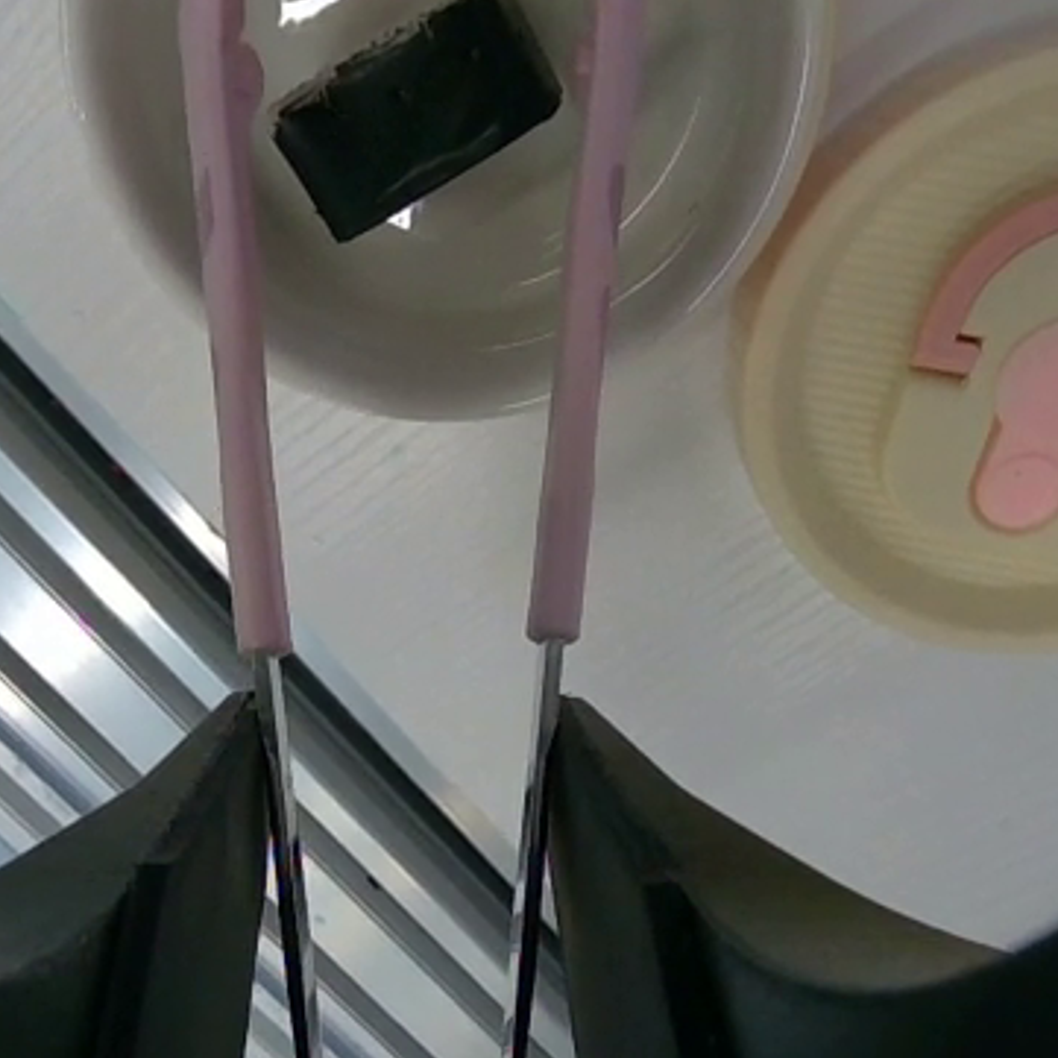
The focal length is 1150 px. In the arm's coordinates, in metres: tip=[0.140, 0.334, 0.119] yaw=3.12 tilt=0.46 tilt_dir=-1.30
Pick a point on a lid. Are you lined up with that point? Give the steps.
Lid: pixel (1041, 376)
Where the gripper would land: (484, 448)
Error right in the image ≈ 0.103 m
Error up in the image ≈ 0.023 m
Image right, in the arm's axes = (cos(yaw), sin(yaw)) = (cos(3.12), sin(3.12)) = (-1.000, 0.022)
Image up, in the arm's axes = (-sin(yaw), cos(yaw)) = (-0.022, -1.000)
Move = error right × image right + error up × image up = 0.103 × (-1.000, 0.022) + 0.023 × (-0.022, -1.000) = (-0.104, -0.021) m
New position = tip + move = (0.140, 0.334) + (-0.104, -0.021) = (0.036, 0.313) m
Length of the move = √((-0.104)² + (-0.021)²) = 0.106 m
Lined up (within 0.02 m)? 0.106 ≥ 0.02, so no
